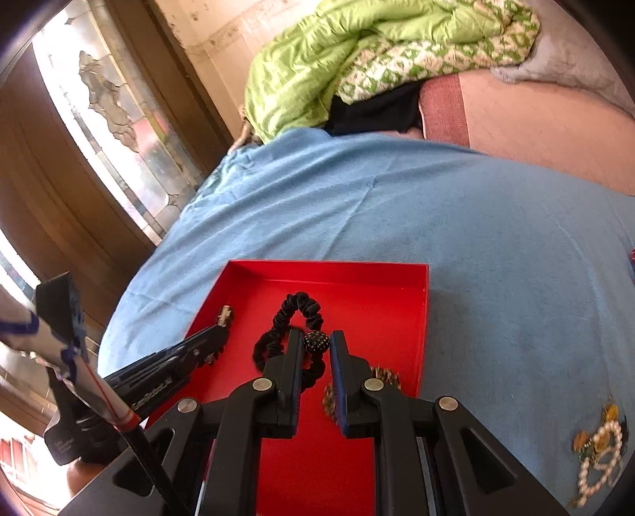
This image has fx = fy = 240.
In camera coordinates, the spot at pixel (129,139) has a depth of 613 mm.
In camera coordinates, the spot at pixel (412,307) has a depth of 218 mm.
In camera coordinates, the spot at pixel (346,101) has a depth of 481 mm.
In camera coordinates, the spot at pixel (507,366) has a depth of 148 mm.
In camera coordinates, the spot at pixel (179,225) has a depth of 516 mm.
